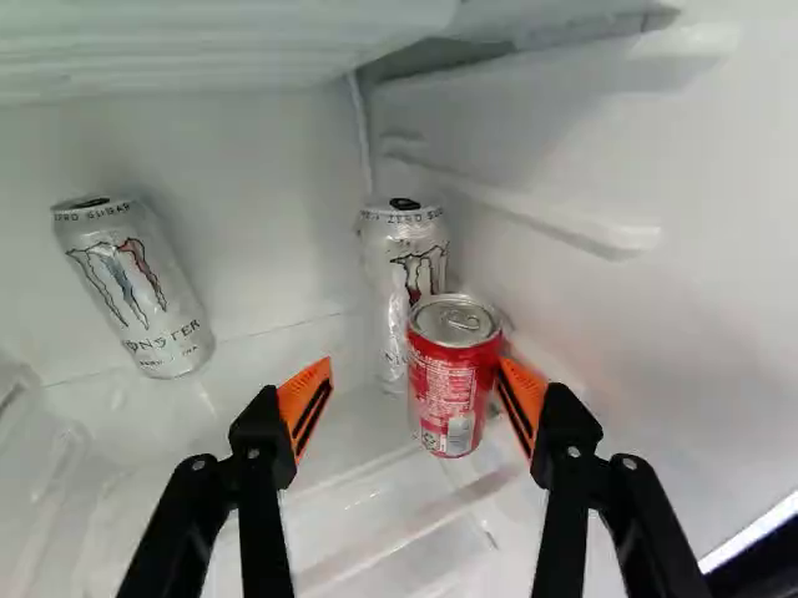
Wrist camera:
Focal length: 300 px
Judging from the image, the red can at (453,329) is about 10.7 cm long.
Comparing how far the red can at (453,329) and the tall silver can at (117,249) are from the camera, the farther is the tall silver can.
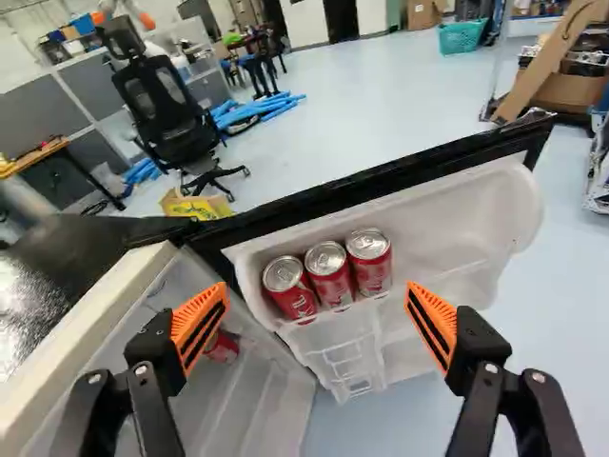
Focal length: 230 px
Judging from the image, the short red can at (286,283) is about 8.8 cm long.
